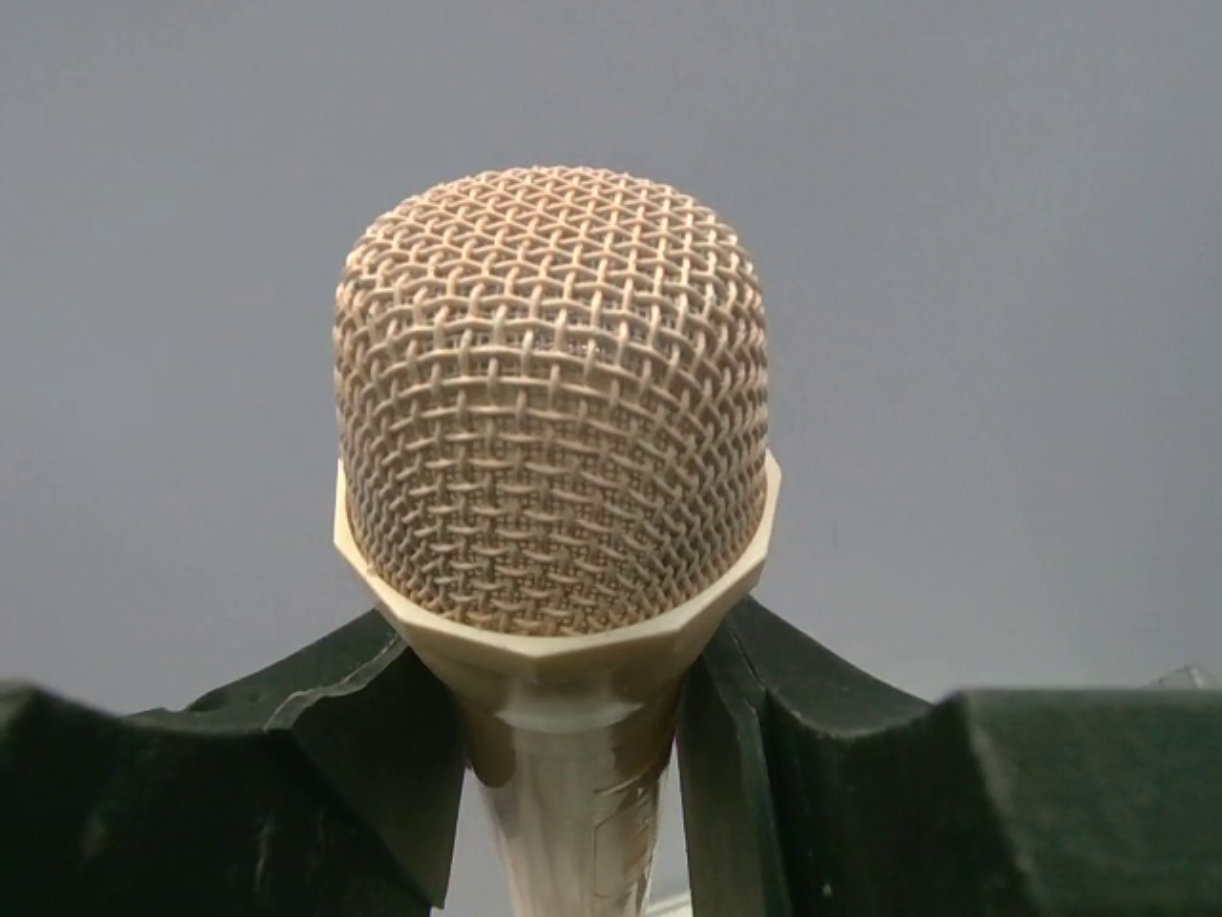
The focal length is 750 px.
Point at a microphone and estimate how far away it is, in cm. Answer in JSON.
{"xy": [558, 486], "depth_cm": 6.8}
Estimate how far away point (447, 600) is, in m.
0.074
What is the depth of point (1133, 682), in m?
0.734
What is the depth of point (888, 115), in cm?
48.4
